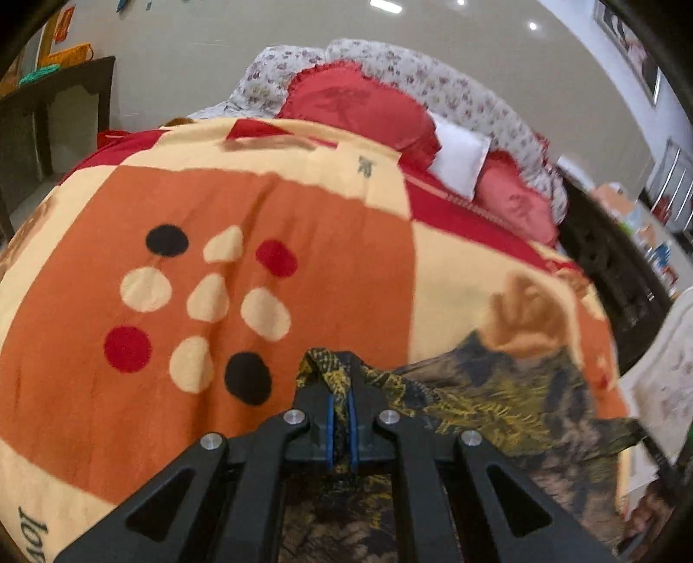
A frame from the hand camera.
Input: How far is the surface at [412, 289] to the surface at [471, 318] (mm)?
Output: approx. 63 mm
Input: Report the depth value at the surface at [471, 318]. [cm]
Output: approx. 20.7 cm
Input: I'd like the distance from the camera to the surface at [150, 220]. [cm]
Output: approx. 16.1 cm
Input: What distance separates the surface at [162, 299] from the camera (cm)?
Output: approx. 13.6 cm
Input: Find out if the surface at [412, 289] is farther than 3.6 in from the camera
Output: yes
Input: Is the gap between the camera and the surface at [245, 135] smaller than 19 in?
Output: yes
